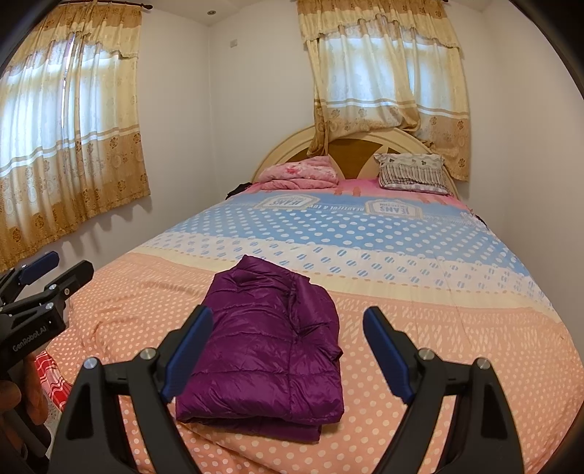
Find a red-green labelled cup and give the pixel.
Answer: I can't answer that: there isn't a red-green labelled cup in the photo.
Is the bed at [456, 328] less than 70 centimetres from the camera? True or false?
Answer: true
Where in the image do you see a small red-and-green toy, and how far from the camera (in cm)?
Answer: I'd need a view that shows the small red-and-green toy, and this one doesn't.
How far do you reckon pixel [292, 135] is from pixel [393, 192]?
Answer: Best guess: 104.9 centimetres.
